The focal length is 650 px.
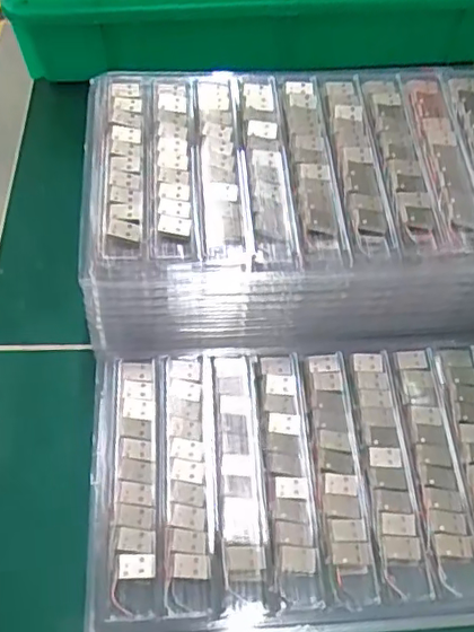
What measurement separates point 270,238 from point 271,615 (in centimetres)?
20.2

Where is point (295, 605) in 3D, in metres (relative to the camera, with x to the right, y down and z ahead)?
(0.030, 0.149, 0.325)

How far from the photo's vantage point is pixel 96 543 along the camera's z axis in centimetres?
33.6

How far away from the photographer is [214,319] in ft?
1.28

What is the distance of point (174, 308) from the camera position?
38.0 centimetres

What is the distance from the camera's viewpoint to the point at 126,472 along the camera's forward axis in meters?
0.36

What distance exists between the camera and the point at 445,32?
1.768 feet

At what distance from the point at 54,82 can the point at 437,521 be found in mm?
472

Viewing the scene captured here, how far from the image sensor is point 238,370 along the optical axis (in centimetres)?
39.2

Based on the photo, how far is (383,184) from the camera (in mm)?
388

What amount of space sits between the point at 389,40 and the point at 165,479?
1.316 ft

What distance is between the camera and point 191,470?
0.36 m

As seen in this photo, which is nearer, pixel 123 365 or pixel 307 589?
pixel 307 589

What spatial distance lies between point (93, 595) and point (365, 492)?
0.15 metres

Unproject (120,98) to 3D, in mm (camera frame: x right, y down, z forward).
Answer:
(-75, -139, 424)

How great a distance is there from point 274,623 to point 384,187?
0.824 ft

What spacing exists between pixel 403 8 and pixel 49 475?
43.4 centimetres

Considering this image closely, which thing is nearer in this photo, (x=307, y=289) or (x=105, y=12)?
(x=307, y=289)

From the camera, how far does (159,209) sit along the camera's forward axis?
1.240 feet

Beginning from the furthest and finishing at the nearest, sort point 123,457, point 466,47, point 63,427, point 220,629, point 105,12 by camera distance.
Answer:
point 466,47, point 105,12, point 63,427, point 123,457, point 220,629

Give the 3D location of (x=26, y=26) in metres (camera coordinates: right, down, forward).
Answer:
(-0.164, -0.225, 0.518)

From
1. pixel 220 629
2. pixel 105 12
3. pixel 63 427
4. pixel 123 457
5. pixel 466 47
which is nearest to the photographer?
pixel 220 629

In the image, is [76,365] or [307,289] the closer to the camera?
[307,289]
